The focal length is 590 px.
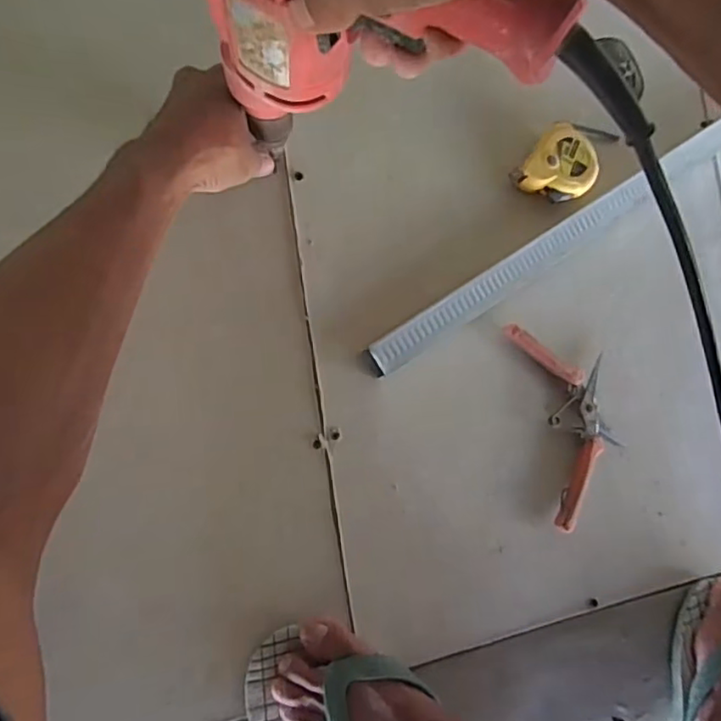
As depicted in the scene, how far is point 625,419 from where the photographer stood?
595 millimetres

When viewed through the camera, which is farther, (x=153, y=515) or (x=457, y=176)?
(x=457, y=176)

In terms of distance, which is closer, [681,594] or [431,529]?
[431,529]

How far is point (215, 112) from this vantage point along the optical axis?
379mm

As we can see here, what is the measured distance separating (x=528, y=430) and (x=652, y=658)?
250 mm

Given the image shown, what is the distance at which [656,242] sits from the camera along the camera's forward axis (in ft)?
1.996

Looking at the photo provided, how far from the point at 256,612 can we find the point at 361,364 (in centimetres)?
21.5

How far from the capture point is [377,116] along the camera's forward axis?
1.777ft

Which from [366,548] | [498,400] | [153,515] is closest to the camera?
[153,515]

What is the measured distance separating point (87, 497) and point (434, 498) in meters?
0.277

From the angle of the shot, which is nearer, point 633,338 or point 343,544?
point 343,544

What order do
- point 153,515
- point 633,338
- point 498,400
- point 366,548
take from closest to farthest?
1. point 153,515
2. point 366,548
3. point 498,400
4. point 633,338

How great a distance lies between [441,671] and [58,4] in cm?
62.6

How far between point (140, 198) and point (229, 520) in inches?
10.55

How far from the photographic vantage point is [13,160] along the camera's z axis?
456 mm

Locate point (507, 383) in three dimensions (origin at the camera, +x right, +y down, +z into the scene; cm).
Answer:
(13.6, 2.2, 54.6)

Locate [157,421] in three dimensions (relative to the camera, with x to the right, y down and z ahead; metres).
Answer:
(-0.155, 0.046, 0.451)

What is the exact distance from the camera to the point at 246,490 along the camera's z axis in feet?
1.560

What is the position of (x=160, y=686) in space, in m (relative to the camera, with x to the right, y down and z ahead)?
(-0.147, 0.239, 0.433)

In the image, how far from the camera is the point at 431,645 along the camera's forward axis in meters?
0.494

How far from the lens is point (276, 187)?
19.73 inches

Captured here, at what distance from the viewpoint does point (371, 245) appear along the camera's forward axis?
52.2 cm

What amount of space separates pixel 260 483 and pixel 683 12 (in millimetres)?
407
